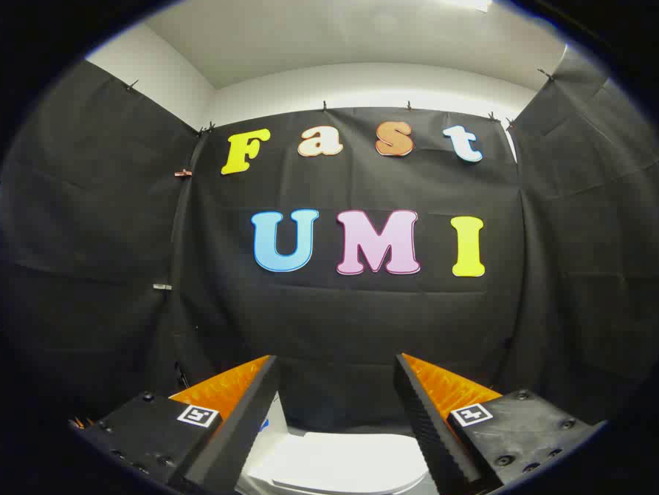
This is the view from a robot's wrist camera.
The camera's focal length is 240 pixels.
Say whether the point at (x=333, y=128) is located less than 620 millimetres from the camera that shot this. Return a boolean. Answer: False
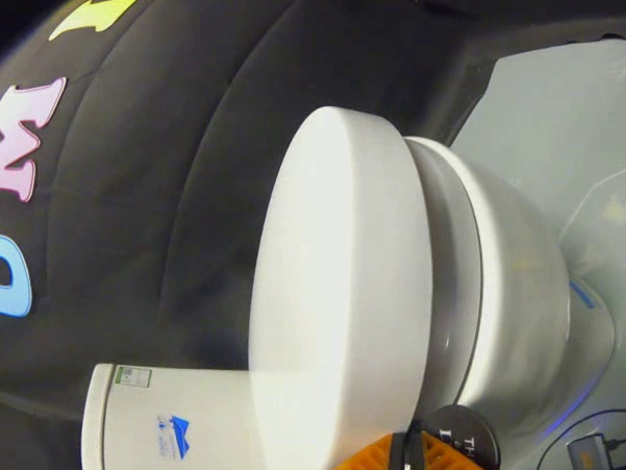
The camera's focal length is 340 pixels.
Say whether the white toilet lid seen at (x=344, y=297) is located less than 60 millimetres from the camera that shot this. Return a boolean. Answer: False
